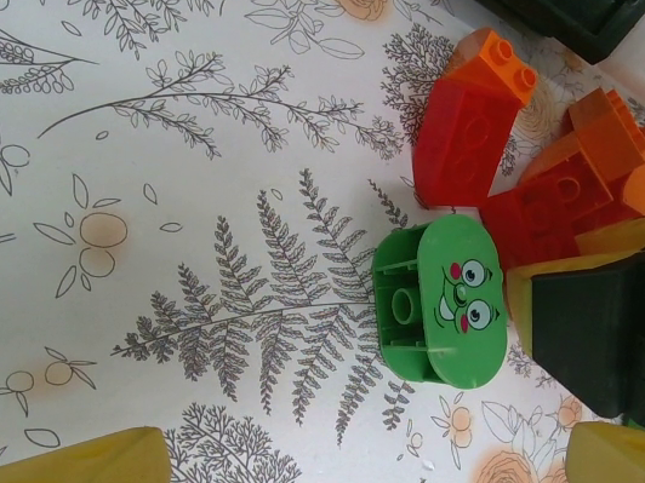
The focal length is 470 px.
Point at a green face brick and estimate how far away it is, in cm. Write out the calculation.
Location: (441, 309)
Opposite edges: (433, 223), (448, 383)
Apparent size = √((448 - 433)² + (383 - 223)²) = 161 px
Actual size ≈ 5.6 cm
Depth = focal length × actual size / apparent size = 470 × 5.6 / 161 = 16.3 cm
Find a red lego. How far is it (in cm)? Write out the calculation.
Location: (475, 102)
Opposite edges: (431, 206), (505, 41)
Apparent size = √((505 - 431)² + (206 - 41)²) = 181 px
Actual size ≈ 7.6 cm
Depth = focal length × actual size / apparent size = 470 × 7.6 / 181 = 19.7 cm
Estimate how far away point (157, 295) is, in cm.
14.9
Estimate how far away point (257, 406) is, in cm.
16.1
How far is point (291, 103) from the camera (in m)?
0.179
